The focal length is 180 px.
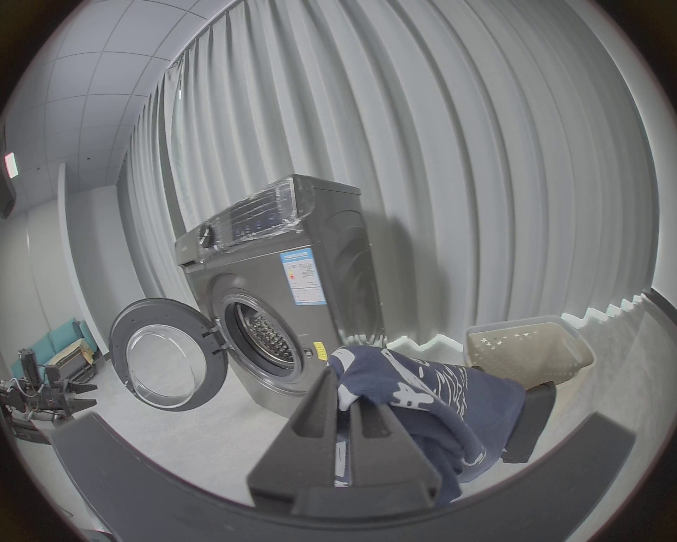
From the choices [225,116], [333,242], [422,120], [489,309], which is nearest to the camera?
[333,242]

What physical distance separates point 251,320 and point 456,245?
921 mm

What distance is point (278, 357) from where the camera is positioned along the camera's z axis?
63.0 centimetres

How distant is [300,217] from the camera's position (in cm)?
29.3

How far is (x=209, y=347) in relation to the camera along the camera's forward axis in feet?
1.772

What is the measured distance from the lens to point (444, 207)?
0.711m

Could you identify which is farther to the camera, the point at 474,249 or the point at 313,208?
the point at 474,249

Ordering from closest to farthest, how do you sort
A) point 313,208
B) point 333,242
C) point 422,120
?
point 313,208
point 333,242
point 422,120

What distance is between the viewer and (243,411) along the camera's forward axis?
0.723 m

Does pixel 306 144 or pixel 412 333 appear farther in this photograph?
pixel 412 333

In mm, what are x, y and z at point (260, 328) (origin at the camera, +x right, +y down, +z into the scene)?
(-320, 235, 693)

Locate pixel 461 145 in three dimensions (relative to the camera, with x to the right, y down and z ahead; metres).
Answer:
(0.489, -0.502, 0.559)

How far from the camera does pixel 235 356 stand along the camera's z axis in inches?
24.37

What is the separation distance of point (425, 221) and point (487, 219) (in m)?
0.284

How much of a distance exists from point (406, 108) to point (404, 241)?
61.1cm

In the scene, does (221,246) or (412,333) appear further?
(412,333)

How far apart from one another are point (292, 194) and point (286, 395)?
0.636 meters

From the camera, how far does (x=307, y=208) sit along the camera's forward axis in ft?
0.986

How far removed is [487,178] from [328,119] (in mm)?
750

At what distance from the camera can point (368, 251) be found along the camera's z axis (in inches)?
24.93

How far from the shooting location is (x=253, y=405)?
755 millimetres

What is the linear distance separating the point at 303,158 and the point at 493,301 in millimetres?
1152

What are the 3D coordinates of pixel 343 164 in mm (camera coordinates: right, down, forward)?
(20, -466, 739)
